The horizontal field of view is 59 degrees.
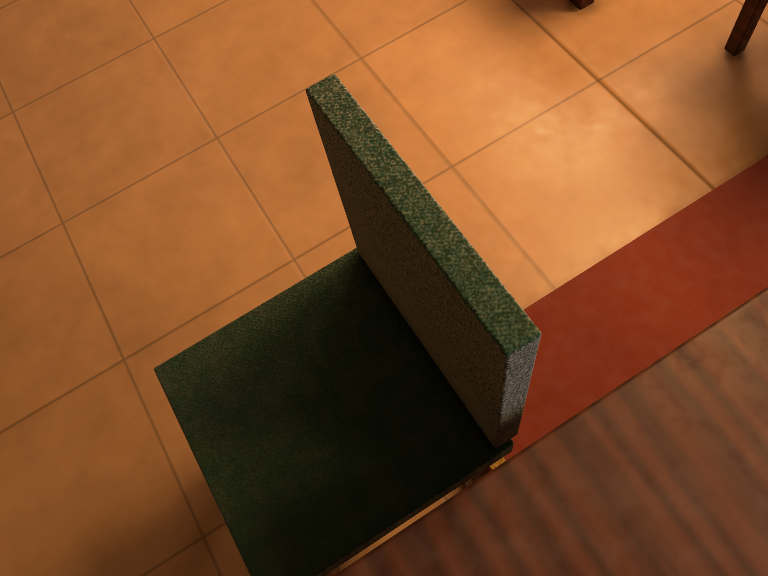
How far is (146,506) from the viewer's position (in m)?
1.71

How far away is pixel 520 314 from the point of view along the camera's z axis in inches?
30.05

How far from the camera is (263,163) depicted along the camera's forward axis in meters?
2.13

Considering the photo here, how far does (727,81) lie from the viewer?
2.05 metres

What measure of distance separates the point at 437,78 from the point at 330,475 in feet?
4.76

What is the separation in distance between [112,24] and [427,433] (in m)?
2.09

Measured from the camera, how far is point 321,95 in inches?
36.92

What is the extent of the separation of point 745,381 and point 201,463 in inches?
35.44

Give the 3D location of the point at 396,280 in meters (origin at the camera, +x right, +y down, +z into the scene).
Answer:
(0.021, -0.013, 1.135)

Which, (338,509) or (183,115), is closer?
(338,509)

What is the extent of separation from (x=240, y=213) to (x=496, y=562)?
4.772 feet

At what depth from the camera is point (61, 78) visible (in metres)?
2.40

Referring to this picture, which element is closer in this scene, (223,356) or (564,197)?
(223,356)

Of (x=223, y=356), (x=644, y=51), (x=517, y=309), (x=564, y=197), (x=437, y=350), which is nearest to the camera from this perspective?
(x=517, y=309)

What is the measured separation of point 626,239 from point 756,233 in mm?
334

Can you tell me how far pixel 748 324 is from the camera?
0.95m

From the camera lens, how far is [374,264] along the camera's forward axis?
1.26 m

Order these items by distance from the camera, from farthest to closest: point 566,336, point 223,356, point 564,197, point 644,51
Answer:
point 644,51
point 564,197
point 566,336
point 223,356

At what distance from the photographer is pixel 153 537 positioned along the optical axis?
1.68 m

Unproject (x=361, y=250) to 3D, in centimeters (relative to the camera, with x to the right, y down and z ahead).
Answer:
(-4.4, -7.3, 131.7)

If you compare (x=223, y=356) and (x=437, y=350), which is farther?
(x=223, y=356)

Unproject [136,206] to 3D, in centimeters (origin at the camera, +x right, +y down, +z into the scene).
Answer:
(-77.7, -25.6, 212.0)

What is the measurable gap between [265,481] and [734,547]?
74.0cm
